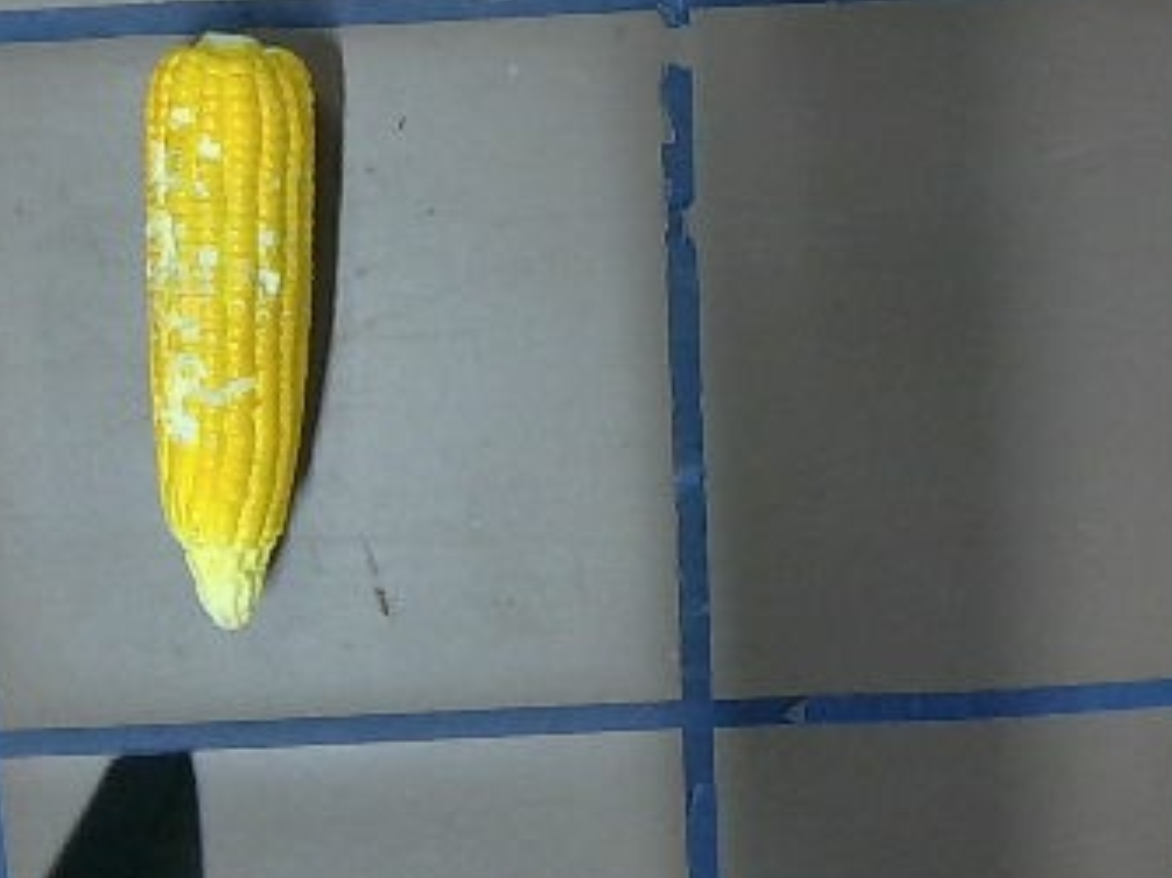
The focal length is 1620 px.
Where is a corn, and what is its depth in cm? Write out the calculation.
Position in the image: (232, 99)
Opposite edges: (229, 36), (229, 627)
Size in the image = 627 − 36 = 591 px
Physical size ≈ 18.2 cm
Distance = focal length × physical size ÷ size in the image = 1620 × 18.2 ÷ 591 = 49.9 cm
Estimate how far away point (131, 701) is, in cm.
53.5
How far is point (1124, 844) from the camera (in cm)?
54.2
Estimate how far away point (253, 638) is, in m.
0.532
